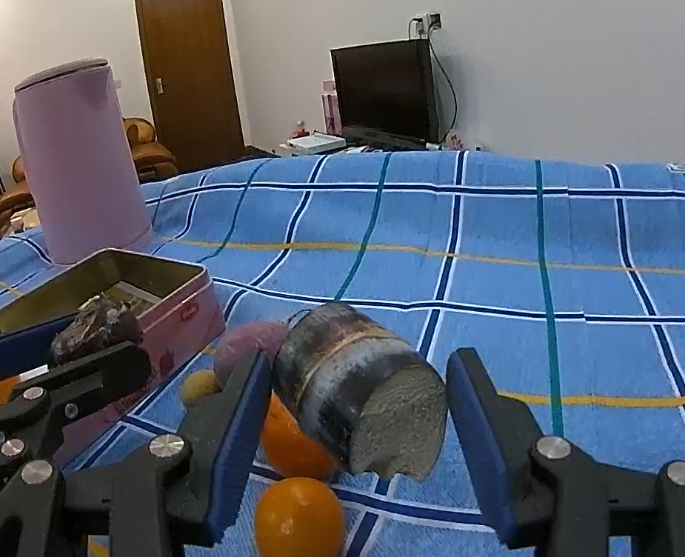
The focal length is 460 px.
point [317, 115] z distance from camera: 296 cm.
point [104, 380] or point [472, 212] farther away: Point [472, 212].
range point [104, 380] to point [317, 115]: 304 cm.
point [388, 161] z-depth: 46 cm.
nearer item, point [544, 84] vs point [277, 266]: Point [277, 266].
